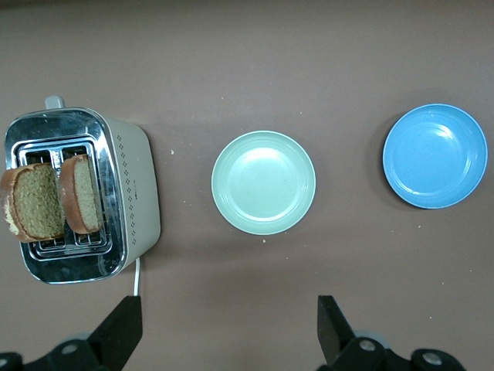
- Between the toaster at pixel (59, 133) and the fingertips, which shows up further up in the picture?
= the toaster at pixel (59, 133)
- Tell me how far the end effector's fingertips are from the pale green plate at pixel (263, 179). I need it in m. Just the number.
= 0.432
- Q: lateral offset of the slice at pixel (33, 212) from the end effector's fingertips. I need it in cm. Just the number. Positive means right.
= -27.8
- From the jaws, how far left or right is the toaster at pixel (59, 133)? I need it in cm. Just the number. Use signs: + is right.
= -25.3
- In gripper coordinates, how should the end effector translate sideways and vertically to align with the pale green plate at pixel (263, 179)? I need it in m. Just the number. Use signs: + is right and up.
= [0.037, 0.042]
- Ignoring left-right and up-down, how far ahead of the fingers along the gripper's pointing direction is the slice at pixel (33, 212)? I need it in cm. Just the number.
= 23.1
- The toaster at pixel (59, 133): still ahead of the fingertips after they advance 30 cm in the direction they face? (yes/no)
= no
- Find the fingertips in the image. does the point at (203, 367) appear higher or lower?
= lower
